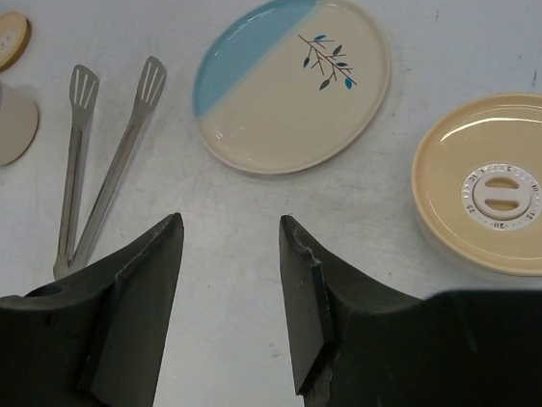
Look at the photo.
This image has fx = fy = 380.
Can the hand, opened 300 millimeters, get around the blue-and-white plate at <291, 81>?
Yep
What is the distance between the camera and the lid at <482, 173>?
Maybe 23.6 centimeters.
